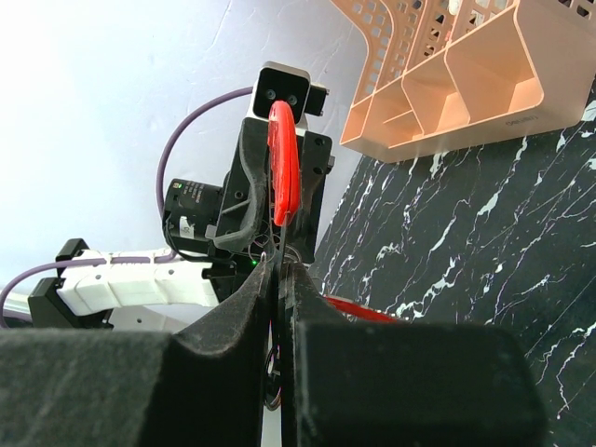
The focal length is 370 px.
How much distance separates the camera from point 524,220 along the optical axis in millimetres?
314

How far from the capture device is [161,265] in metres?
0.399

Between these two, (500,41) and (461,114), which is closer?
(500,41)

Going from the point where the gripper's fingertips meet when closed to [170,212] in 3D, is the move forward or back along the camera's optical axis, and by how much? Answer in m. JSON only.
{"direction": "forward", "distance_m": 0.189}

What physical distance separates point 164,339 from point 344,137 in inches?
22.15

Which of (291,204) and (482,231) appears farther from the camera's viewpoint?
(482,231)

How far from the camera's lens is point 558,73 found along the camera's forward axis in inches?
11.14

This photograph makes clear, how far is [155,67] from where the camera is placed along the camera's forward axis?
64.1 centimetres

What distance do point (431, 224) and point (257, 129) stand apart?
26.2cm

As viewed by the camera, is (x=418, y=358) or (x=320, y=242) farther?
(x=320, y=242)

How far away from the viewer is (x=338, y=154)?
741 millimetres

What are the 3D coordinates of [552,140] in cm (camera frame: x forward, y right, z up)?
(31.1, 21.8, 7.5)

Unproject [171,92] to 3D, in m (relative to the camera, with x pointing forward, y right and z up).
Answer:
(0.663, -0.231, 0.244)

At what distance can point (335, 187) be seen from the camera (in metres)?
0.764

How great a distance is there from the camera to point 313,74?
675 millimetres

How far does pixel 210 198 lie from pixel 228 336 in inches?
11.08

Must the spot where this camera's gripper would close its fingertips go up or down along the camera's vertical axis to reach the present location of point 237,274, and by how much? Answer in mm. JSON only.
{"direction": "down", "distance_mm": 32}

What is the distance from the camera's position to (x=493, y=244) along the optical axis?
339mm

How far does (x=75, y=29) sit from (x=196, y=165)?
0.293 metres

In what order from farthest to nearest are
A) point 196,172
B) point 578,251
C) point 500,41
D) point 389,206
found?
point 196,172 → point 389,206 → point 500,41 → point 578,251

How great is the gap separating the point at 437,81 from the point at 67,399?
1.506ft

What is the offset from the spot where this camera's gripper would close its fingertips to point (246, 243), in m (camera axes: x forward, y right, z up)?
(0.084, -0.025, 0.006)

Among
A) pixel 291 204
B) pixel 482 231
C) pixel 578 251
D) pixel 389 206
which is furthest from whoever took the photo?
pixel 389 206

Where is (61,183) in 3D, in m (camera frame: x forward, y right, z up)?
(0.711, -0.464, 0.084)

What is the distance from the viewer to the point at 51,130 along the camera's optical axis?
666 millimetres

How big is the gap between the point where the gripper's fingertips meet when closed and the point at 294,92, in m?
0.191

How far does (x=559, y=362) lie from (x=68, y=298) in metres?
0.460
